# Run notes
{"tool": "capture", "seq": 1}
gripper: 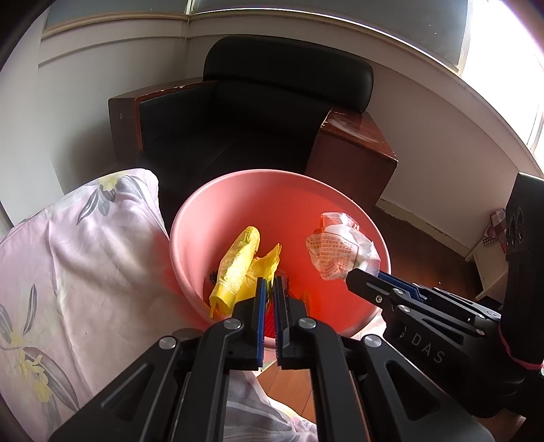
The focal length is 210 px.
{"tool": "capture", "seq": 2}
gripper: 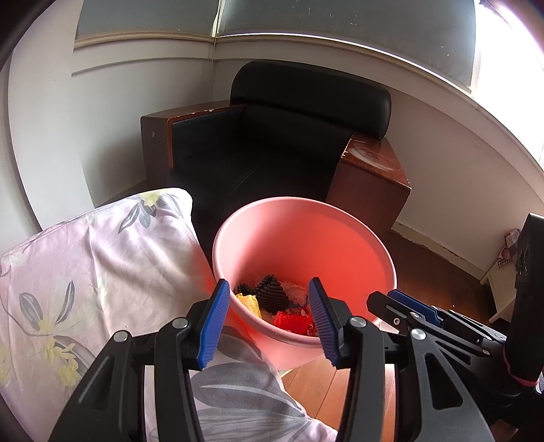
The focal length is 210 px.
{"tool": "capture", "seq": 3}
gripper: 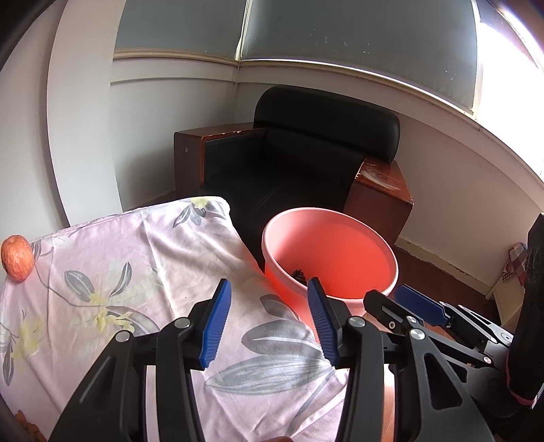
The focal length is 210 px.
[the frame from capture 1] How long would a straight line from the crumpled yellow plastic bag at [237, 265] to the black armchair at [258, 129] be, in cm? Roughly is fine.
About 83 cm apart.
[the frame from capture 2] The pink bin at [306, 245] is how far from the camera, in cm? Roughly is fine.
35 cm.
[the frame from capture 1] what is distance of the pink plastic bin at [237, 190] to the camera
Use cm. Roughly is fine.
It's 26 cm away.
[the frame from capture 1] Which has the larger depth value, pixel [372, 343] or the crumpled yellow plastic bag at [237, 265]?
The crumpled yellow plastic bag at [237, 265].
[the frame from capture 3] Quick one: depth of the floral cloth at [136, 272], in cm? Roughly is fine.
26 cm or so.
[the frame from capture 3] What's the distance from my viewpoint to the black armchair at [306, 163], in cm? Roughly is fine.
The depth is 100 cm.
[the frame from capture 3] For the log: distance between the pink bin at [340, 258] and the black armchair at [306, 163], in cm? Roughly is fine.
The distance is about 70 cm.
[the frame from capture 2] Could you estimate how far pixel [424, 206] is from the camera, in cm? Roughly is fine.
Around 101 cm.
